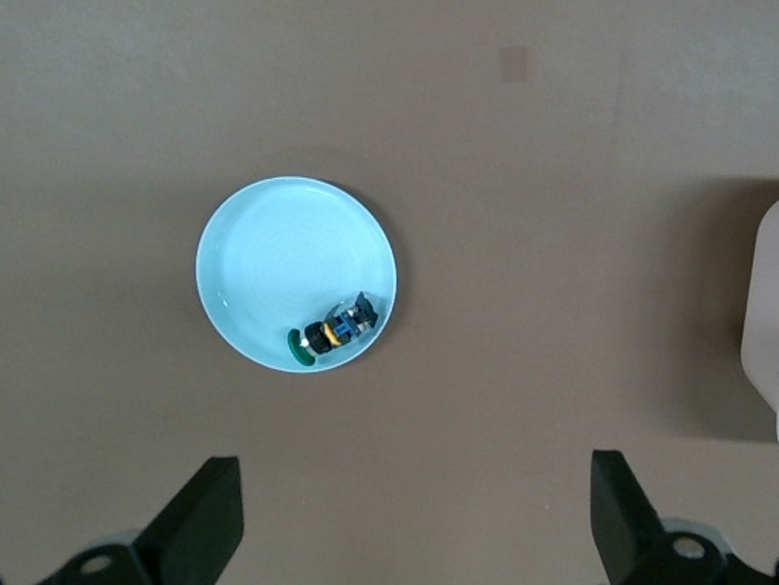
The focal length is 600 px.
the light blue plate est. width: 18.4 centimeters
